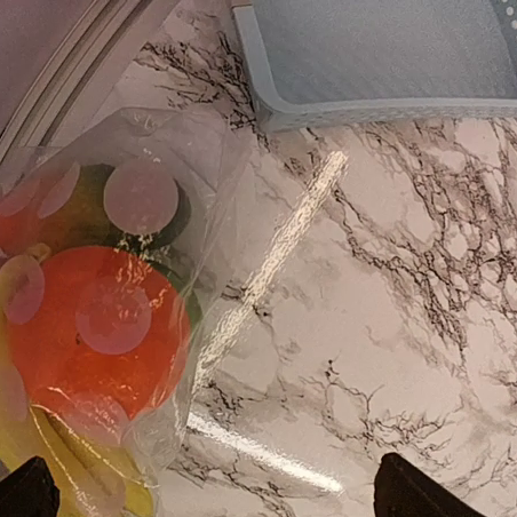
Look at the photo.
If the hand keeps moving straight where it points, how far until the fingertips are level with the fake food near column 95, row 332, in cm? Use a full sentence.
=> The approach-axis offset between the TCP and the fake food near column 95, row 332 is 4.5 cm.
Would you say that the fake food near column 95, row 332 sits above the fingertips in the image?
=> Yes.
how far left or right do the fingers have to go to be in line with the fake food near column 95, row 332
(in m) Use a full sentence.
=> The sideways correction needed to align the end effector with the fake food near column 95, row 332 is 0.040 m to the left.
